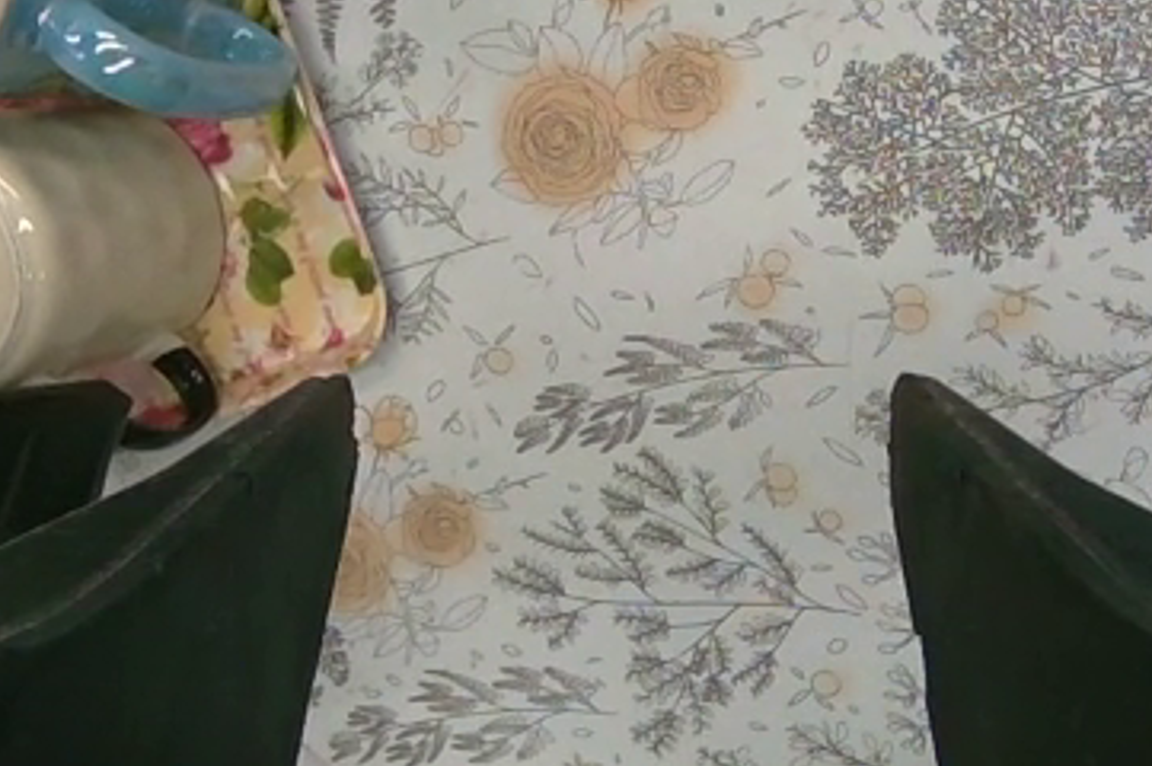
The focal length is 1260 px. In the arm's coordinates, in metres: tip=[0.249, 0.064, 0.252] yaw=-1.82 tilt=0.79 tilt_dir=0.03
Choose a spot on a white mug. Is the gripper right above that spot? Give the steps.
White mug: pixel (1, 250)
Spot straight below the gripper: (841, 210)
Error right in the picture: about -0.227 m
Error up in the picture: about -0.009 m
Picture right, in the arm's axes = (cos(yaw), sin(yaw)) = (cos(-1.82), sin(-1.82)) = (-0.247, -0.969)
Picture up, in the arm's axes = (-sin(yaw), cos(yaw)) = (0.969, -0.247)
Move = error right * picture right + error up * picture up = -0.227 * (-0.247, -0.969) + (-0.009) * (0.969, -0.247) = (0.047, 0.222) m
New position = tip + move = (0.249, 0.064) + (0.047, 0.222) = (0.296, 0.286) m
Length of the move = sqrt(0.047^2 + 0.222^2) = 0.227 m
Lined up (within 0.02 m)? 0.227 >= 0.02, so no
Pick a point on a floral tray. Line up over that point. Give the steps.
Floral tray: pixel (298, 307)
Spot straight below the gripper: (841, 210)
Error right in the picture: about -0.183 m
Error up in the picture: about -0.038 m
Picture right, in the arm's axes = (cos(yaw), sin(yaw)) = (cos(-1.82), sin(-1.82)) = (-0.247, -0.969)
Picture up, in the arm's axes = (-sin(yaw), cos(yaw)) = (0.969, -0.247)
Move = error right * picture right + error up * picture up = -0.183 * (-0.247, -0.969) + (-0.038) * (0.969, -0.247) = (0.008, 0.187) m
New position = tip + move = (0.249, 0.064) + (0.008, 0.187) = (0.257, 0.251) m
Length of the move = sqrt(0.008^2 + 0.187^2) = 0.187 m
Lined up before moving (within 0.02 m)? 0.187 >= 0.02, so no
